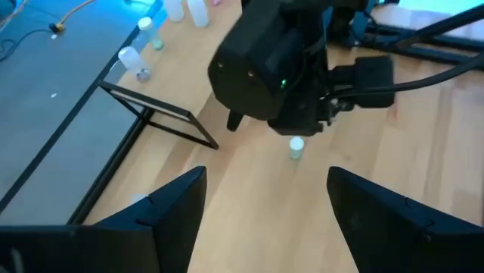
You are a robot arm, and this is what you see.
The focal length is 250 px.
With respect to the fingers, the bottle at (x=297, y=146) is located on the right.
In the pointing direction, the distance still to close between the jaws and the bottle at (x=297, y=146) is 33.7 cm.
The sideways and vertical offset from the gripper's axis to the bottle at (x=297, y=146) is 9.0 cm right and 11.8 cm down.
